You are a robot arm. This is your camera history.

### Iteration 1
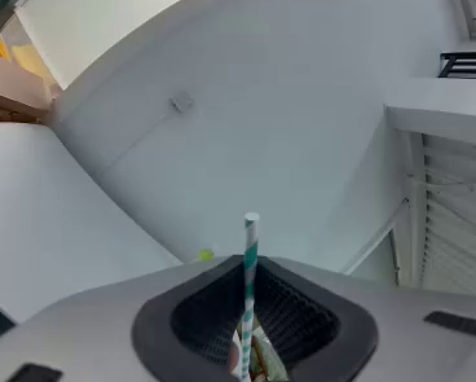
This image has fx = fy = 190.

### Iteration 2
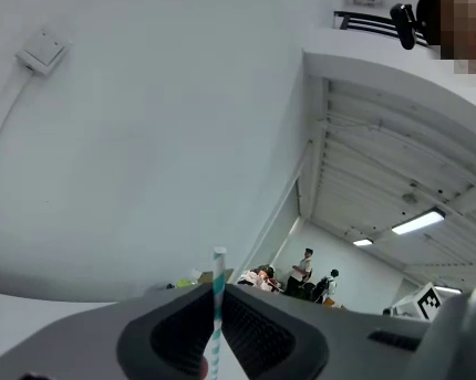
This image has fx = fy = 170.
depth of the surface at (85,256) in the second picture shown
35.7 cm or so.
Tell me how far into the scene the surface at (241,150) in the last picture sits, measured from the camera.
86.7 cm.
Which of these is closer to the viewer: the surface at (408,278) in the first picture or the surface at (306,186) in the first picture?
It's the surface at (306,186) in the first picture.
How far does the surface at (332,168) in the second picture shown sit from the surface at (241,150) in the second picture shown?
~249.3 cm
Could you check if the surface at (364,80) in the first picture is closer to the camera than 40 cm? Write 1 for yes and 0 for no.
0
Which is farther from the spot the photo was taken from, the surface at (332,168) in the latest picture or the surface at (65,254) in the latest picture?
Farther: the surface at (332,168) in the latest picture
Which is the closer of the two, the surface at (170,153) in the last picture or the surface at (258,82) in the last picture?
The surface at (170,153) in the last picture is nearer.
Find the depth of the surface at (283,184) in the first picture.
Around 110.4 cm.
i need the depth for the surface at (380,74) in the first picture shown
Maybe 102.0 cm.
